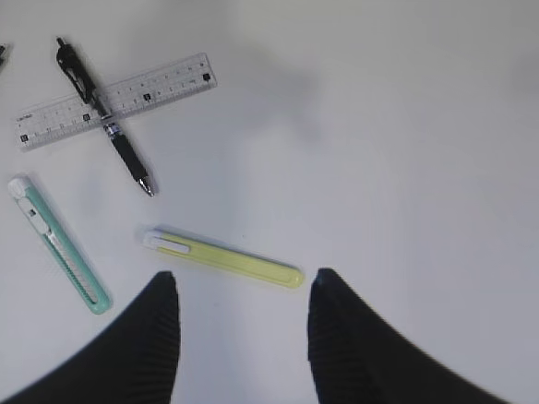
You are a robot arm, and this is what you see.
Q: If you walked around to the far side and faced the camera, would the yellow knife near (223, 258) be on your right or left relative to the green knife near (59, 245)?
A: left
Q: If the image were rotated 180 degrees, which side of the yellow knife near (223, 258) would the green knife near (59, 245) be on, left or right?
A: right
